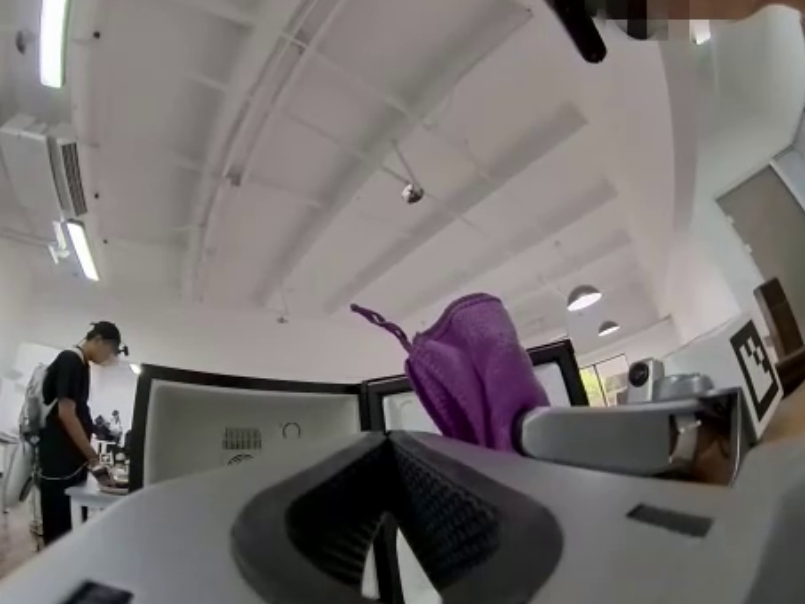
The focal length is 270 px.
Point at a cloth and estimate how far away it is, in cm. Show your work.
Location: (478, 363)
Edges: (415, 394), (514, 327)
Apparent size = sqrt((514 - 415)**2 + (394 - 327)**2) = 120 px
Real size ~ 6.4 cm
Depth = focal length * real size / apparent size = 270 * 6.4 / 120 = 14.4 cm
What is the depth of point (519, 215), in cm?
352.6
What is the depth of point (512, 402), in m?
0.115
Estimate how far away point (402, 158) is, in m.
2.595
